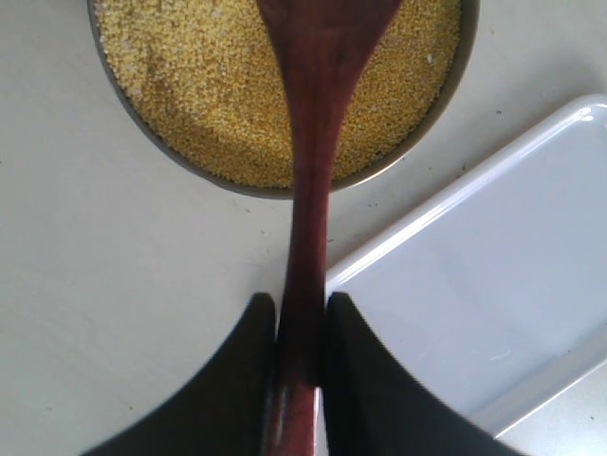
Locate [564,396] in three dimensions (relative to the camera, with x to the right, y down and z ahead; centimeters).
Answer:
(20.5, 14.7, 37.0)

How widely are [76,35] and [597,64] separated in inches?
11.66

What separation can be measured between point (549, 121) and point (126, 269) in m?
0.27

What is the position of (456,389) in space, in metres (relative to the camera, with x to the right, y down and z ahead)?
(0.112, 0.132, 0.344)

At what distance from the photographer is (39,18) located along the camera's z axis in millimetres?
225

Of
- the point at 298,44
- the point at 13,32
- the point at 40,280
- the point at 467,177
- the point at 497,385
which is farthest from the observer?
the point at 497,385

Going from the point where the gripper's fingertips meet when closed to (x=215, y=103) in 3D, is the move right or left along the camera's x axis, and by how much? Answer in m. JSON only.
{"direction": "left", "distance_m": 0.035}

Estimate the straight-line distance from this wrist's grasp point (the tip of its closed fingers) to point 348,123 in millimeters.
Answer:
113

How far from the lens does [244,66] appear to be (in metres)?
0.20

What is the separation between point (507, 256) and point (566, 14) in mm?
152

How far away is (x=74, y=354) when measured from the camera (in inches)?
10.96

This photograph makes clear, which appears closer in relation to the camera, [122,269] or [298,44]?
[298,44]

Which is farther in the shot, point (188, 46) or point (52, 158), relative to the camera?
point (52, 158)

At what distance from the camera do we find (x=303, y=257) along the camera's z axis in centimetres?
10.3

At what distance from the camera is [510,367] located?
1.143 feet

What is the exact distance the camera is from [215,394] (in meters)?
0.07

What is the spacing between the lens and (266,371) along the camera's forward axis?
0.09 metres

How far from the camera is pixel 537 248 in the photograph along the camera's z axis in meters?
0.32

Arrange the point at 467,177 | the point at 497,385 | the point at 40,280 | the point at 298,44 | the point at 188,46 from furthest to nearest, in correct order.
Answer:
the point at 497,385, the point at 467,177, the point at 40,280, the point at 188,46, the point at 298,44

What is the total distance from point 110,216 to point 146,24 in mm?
119

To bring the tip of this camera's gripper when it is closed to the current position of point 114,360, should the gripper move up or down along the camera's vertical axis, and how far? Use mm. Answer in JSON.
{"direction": "down", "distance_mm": 60}

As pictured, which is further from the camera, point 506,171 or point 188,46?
point 506,171

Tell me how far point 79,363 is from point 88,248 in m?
0.07

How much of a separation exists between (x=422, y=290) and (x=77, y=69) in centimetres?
24.1

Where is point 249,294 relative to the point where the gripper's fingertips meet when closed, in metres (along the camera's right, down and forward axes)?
(-0.032, 0.021, 0.169)

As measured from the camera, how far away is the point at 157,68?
185 millimetres

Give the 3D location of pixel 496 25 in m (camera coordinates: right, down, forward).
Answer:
(0.110, -0.104, 0.269)
